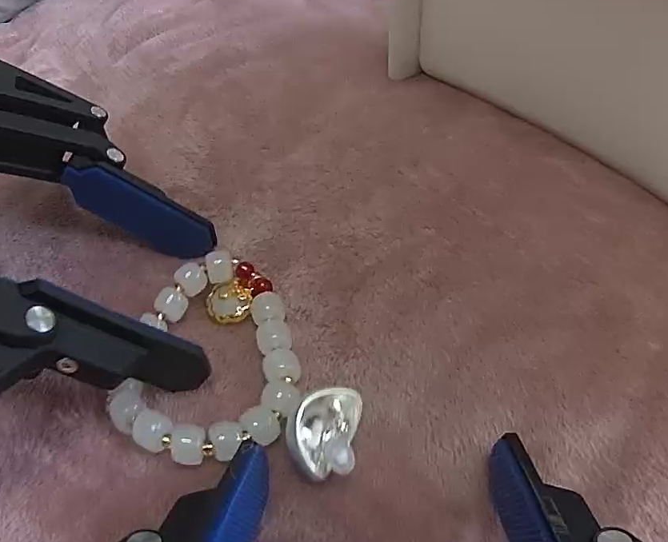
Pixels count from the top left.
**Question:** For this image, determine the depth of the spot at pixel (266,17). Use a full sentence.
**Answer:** The spot at pixel (266,17) has a depth from the camera of 31.1 cm.

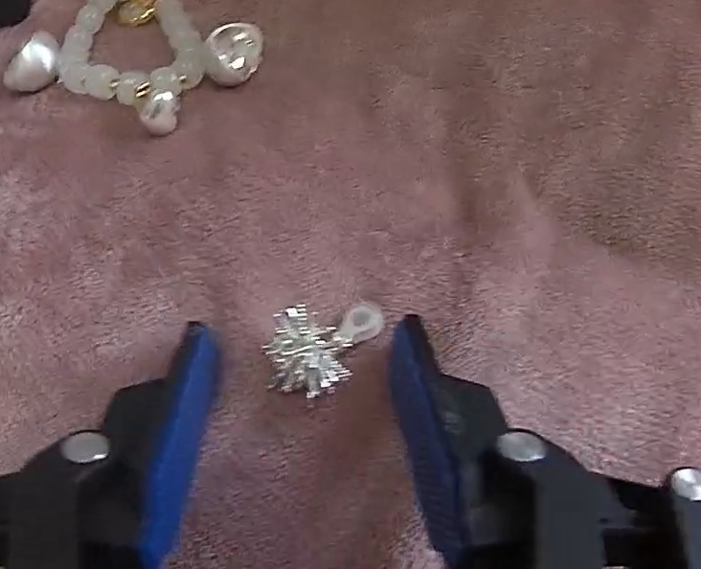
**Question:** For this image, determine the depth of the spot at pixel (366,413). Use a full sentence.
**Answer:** The spot at pixel (366,413) has a depth from the camera of 12.1 cm.

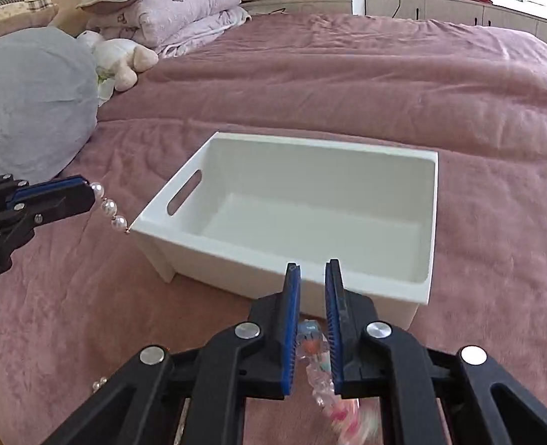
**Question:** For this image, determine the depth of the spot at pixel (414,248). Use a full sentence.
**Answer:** The spot at pixel (414,248) has a depth from the camera of 33.3 cm.

